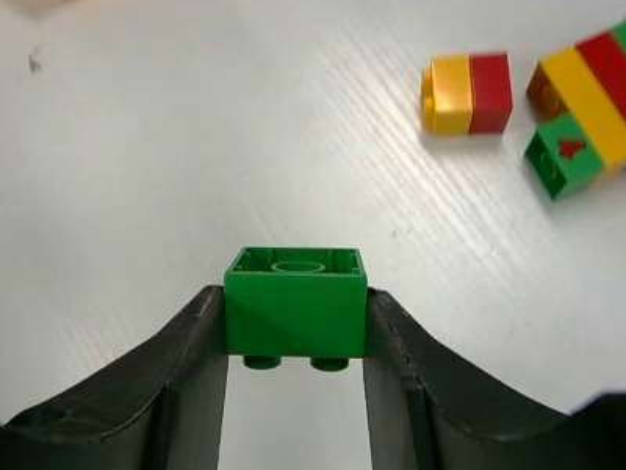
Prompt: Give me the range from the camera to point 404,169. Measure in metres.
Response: Close to 0.332 metres.

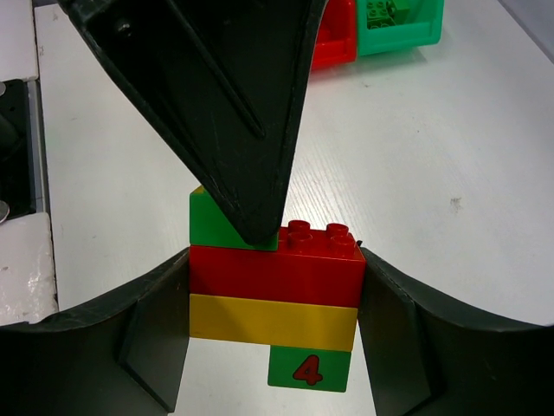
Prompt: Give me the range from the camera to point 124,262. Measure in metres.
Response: Close to 0.350 metres.

